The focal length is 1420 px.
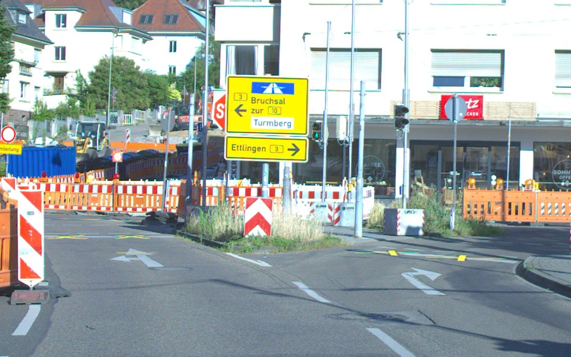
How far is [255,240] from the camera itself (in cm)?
2650

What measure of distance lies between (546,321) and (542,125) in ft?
106

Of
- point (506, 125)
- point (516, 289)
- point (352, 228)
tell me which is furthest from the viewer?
point (506, 125)

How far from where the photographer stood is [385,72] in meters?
49.4

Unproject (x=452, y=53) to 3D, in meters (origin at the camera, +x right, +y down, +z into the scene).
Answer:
(5.75, -4.26, 48.89)

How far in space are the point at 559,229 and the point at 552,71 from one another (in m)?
11.5

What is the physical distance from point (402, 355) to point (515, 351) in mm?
1061

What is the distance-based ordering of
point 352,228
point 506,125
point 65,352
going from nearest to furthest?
1. point 65,352
2. point 352,228
3. point 506,125

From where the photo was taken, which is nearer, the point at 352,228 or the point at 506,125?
the point at 352,228

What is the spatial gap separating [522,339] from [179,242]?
16.8 meters

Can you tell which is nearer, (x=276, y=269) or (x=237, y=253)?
(x=276, y=269)

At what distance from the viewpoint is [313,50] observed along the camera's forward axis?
49.7m

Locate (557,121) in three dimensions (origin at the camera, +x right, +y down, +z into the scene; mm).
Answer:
(8904, -1864, 46548)

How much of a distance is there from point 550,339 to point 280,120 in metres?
16.4

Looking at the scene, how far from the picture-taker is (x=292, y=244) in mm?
26503

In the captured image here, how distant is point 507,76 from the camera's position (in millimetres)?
48444

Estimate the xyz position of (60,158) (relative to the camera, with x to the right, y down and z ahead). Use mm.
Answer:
(-9156, -792, 58165)

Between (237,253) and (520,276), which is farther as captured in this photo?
(237,253)

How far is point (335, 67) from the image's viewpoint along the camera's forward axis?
49751mm

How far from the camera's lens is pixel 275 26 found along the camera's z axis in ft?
166

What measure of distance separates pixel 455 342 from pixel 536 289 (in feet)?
22.3

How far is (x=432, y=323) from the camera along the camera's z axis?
1457 centimetres

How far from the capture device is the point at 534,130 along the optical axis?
48146mm
